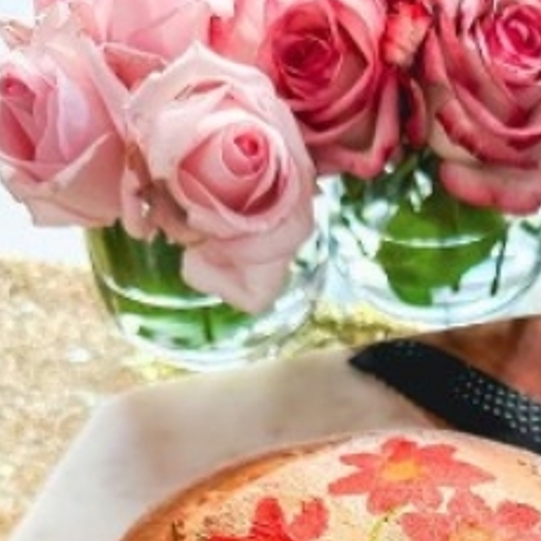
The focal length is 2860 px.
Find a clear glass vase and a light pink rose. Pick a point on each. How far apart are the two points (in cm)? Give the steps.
Clear glass vase: pixel (194, 313), depth ~ 105.6 cm
Light pink rose: pixel (225, 173), depth ~ 93.8 cm
Gap in the image plane ~ 3.9 cm
Depth gap = 105.6 - 93.8 = 11.8 cm
Straight-line distance = sqrt(gap in the image plane**2 + depth gap**2) = sqrt(3.9**2 + 11.8**2) = 12.4 cm
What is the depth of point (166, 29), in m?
0.947
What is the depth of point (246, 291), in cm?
97.5
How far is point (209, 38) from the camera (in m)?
0.958
